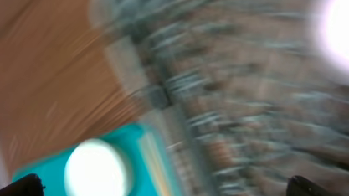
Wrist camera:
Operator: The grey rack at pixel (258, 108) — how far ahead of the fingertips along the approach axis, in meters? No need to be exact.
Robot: 0.23 meters
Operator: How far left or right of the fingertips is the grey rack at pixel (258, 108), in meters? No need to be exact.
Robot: Right by 0.12 meters
